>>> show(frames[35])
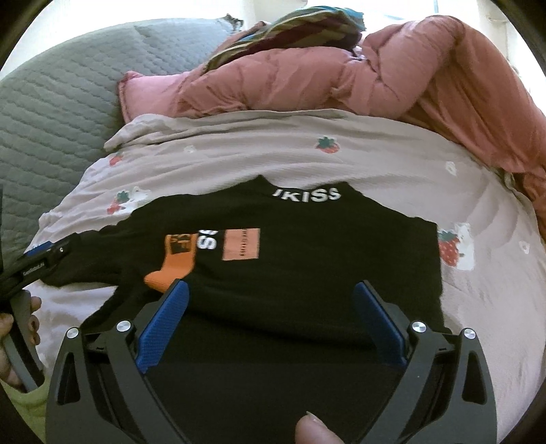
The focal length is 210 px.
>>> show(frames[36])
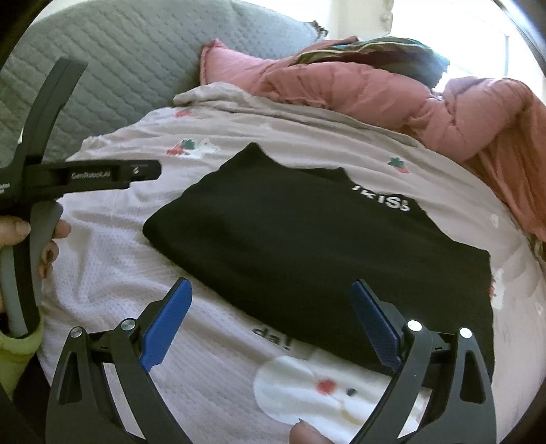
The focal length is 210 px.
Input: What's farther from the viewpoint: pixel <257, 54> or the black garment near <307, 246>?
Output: Pixel <257, 54>.
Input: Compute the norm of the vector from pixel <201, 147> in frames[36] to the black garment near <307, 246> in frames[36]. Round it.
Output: 12 inches.
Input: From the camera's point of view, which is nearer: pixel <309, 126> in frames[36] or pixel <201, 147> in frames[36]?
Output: Pixel <201, 147> in frames[36].
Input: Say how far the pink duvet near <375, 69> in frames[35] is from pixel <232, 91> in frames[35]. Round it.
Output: 14 inches.
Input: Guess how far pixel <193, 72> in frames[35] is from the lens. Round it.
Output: 23 inches.
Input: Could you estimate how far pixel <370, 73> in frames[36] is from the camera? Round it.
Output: 16 inches.
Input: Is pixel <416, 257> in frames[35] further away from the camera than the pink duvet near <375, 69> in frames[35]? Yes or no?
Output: No.
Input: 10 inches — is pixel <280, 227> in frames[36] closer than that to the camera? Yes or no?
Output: Yes.
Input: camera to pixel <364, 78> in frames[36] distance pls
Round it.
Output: 16 inches.
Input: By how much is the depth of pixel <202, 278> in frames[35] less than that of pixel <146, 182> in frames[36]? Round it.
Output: 3 inches.
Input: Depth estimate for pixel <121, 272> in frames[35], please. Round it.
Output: 8 inches.
